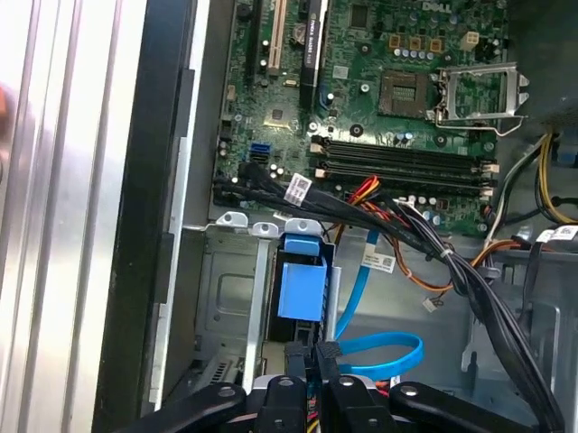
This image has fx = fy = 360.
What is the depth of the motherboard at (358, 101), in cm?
31.4
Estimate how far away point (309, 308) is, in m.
0.171
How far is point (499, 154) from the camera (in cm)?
32.5
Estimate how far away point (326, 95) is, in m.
0.317
